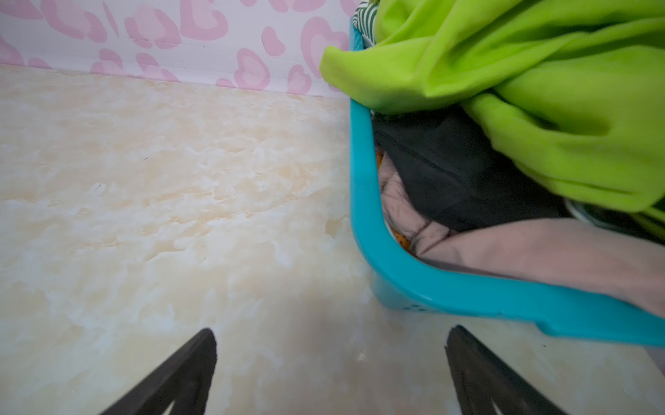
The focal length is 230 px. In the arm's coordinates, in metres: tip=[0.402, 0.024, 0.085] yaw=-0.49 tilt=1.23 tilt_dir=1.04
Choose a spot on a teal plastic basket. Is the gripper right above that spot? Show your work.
Teal plastic basket: pixel (363, 180)
Going straight down, the gripper lands at: (316, 377)
Gap right in the image ≈ 0.013 m
Gap up in the image ≈ 0.052 m
Image right, in the arm's axes = (cos(yaw), sin(yaw)) = (cos(-0.49), sin(-0.49)) = (0.882, -0.471)
Image up, in the arm's axes = (-sin(yaw), cos(yaw)) = (0.471, 0.882)
Move = gap right · image right + gap up · image up = 0.013 · (0.882, -0.471) + 0.052 · (0.471, 0.882) = (0.036, 0.040) m
Target = tip + move = (0.402, 0.024) + (0.036, 0.040) = (0.438, 0.064) m
Distance to move = √(0.036² + 0.040²) = 0.054 m
Lined up (within 0.02 m)? 0.054 ≥ 0.02, so no
